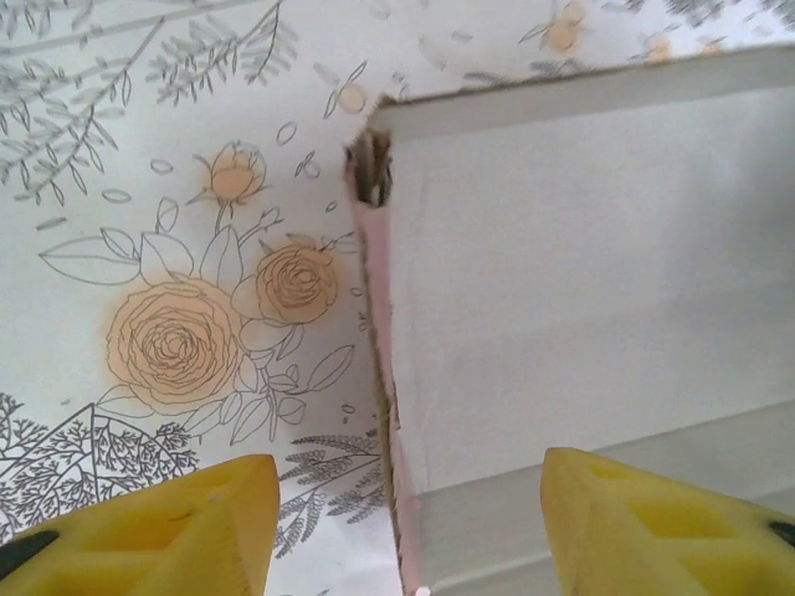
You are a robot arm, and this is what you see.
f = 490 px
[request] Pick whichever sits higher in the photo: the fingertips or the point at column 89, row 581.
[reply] the fingertips
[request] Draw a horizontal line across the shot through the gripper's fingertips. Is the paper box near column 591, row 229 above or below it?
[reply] above
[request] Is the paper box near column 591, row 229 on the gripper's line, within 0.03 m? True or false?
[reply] false
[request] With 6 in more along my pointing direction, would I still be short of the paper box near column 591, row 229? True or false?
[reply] false
